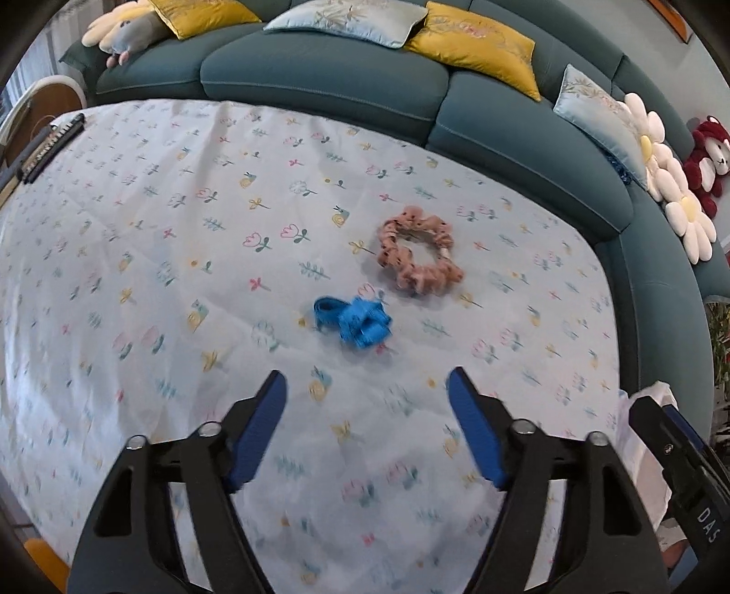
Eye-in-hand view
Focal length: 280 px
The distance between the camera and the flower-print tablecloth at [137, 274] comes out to 0.17 metres.
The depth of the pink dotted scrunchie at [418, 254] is 0.23 metres.
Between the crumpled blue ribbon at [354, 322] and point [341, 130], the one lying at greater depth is point [341, 130].
